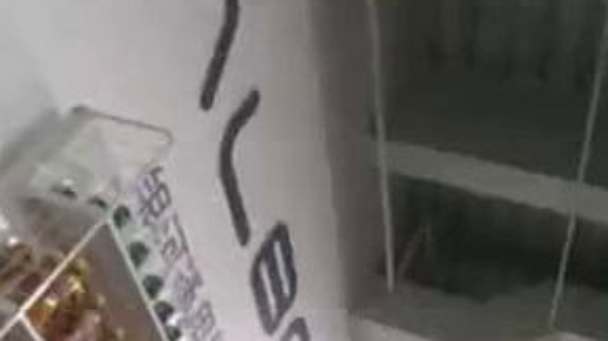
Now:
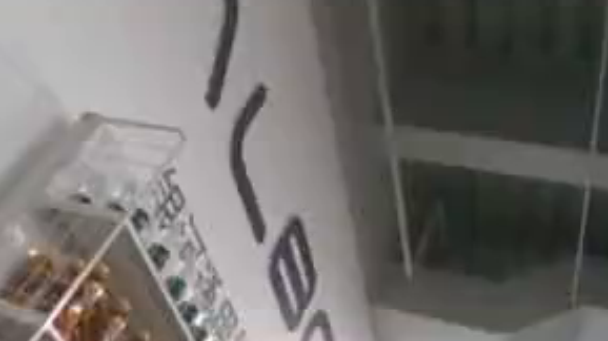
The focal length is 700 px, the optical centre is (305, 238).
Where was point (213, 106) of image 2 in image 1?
[206, 107]
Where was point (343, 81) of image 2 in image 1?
[339, 92]
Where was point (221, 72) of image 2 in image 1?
[217, 74]
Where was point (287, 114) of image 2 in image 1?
[279, 121]
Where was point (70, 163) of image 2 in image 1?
[56, 154]
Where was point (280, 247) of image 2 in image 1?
[264, 252]
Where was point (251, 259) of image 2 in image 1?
[233, 262]
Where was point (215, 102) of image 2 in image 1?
[209, 103]
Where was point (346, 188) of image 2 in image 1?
[334, 198]
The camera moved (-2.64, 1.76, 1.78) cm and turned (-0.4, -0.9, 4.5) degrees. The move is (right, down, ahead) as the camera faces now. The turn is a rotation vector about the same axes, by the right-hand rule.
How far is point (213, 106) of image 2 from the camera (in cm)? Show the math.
Match in image 1: (206, 107)
Lens distortion: small
Corrected for the turn = (206, 107) rotated by (0.4, 0.9, -4.5) degrees = (207, 110)
Shift in x = 207 - 213 = -6 px, too small to triangulate
Depth by eye ≈ 273.1 cm
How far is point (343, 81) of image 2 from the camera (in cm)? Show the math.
Match in image 1: (339, 92)
Lens distortion: small
Corrected for the turn = (339, 92) rotated by (0.4, 0.9, -4.5) degrees = (338, 84)
Shift in x = 338 - 343 = -5 px, too small to triangulate
Depth by eye ≈ 378.7 cm
